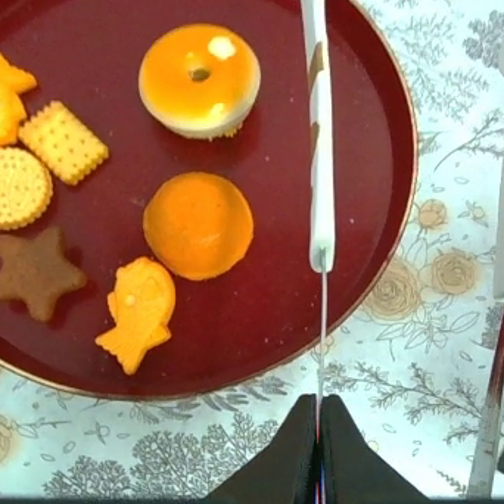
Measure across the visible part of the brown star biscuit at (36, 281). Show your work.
Actual size ~ 5.0 cm
Opposite edges: (29, 316), (48, 227)
Size in pixels = sqrt((48 - 29)**2 + (316 - 227)**2) = 91 px
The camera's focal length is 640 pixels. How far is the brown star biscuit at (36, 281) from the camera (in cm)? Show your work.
Depth = focal length * actual size / size in pixels = 640 * 5.0 / 91 = 35.2 cm
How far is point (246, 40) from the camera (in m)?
0.406
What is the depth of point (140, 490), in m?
0.340
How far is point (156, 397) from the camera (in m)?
0.325
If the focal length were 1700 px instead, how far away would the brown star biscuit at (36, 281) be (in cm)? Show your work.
Depth = focal length * actual size / size in pixels = 1700 * 5.0 / 91 = 93.4 cm
